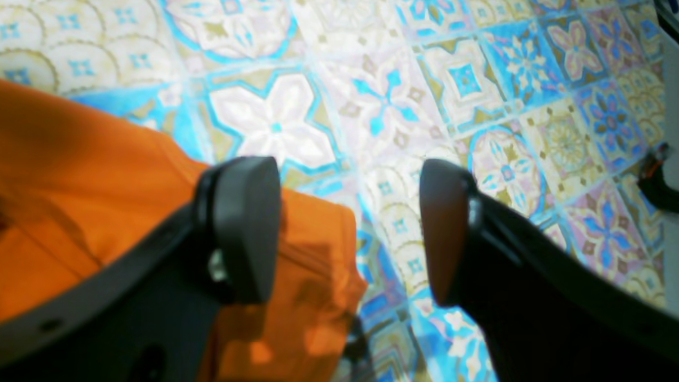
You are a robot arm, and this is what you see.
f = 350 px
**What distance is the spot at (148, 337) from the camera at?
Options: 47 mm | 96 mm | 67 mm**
67 mm

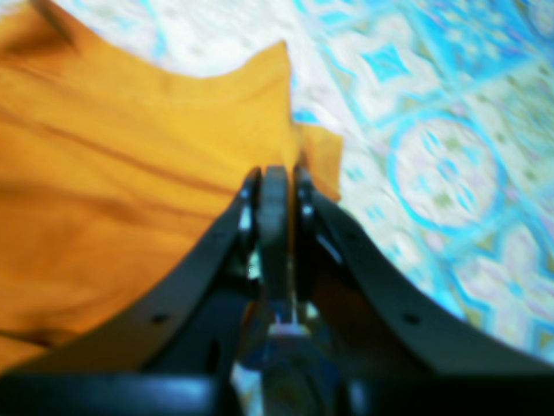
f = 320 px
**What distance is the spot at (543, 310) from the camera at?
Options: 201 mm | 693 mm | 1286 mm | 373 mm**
201 mm

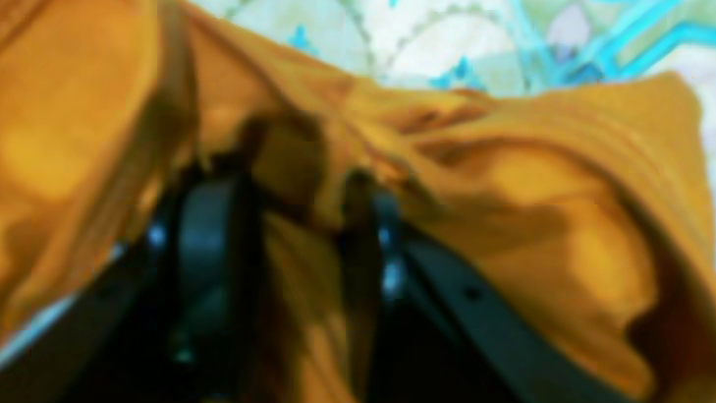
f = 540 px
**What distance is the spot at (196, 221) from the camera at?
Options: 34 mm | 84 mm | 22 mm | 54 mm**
84 mm

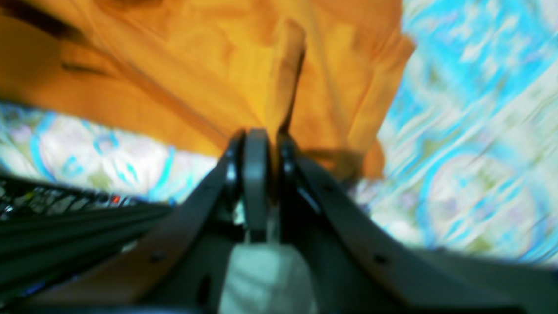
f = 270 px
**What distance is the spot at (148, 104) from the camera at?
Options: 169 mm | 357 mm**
169 mm

